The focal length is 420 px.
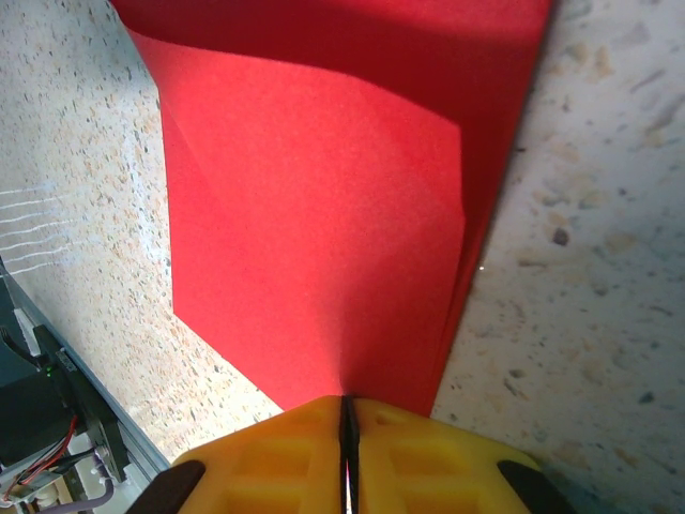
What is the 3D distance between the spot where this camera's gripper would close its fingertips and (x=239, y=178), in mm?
59

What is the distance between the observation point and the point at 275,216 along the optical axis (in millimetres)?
90

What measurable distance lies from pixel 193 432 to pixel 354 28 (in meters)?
0.178

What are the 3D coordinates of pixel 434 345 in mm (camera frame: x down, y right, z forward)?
(14, 15, 71)

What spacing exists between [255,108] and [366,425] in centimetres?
6.4

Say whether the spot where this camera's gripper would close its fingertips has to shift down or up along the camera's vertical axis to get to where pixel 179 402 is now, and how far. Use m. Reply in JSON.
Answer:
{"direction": "down", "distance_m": 0.028}

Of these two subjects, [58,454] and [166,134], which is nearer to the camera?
[166,134]

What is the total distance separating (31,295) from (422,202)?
1.643ft

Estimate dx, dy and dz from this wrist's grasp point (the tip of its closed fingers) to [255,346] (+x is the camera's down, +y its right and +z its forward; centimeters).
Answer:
(-1.1, -2.6, 2.2)

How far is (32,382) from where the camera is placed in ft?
1.140

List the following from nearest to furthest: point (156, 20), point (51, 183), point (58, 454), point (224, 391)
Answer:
point (156, 20), point (224, 391), point (51, 183), point (58, 454)

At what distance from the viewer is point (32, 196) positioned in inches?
10.65

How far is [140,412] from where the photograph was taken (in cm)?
24.6

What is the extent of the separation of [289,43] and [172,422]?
0.188 meters

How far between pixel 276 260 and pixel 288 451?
0.041 m

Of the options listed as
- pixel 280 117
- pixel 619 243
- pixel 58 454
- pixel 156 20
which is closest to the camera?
pixel 619 243

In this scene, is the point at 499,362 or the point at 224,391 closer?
the point at 499,362

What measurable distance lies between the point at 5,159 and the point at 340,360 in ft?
1.085

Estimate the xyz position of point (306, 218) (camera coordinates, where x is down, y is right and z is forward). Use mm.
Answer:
(-8, -7, 83)

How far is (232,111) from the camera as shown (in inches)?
3.47

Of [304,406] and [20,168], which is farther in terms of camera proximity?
[20,168]

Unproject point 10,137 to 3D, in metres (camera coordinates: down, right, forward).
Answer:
(-0.078, -0.211, 0.262)

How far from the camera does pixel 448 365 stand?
71 millimetres

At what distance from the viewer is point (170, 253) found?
13.9 centimetres

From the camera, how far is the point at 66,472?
1.243ft

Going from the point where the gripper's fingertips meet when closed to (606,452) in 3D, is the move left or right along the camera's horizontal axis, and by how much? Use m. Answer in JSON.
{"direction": "right", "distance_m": 0.034}

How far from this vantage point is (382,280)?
0.243ft
